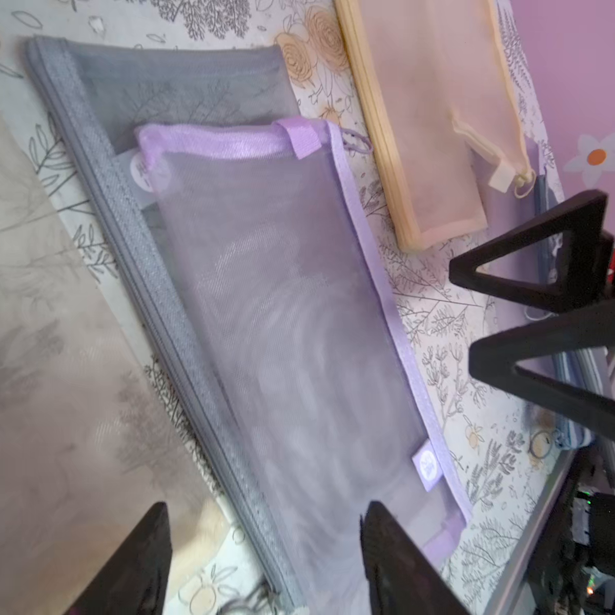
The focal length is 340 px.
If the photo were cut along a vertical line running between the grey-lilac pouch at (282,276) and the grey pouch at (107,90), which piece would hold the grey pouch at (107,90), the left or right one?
left
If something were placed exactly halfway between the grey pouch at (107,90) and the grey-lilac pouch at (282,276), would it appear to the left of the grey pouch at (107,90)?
no
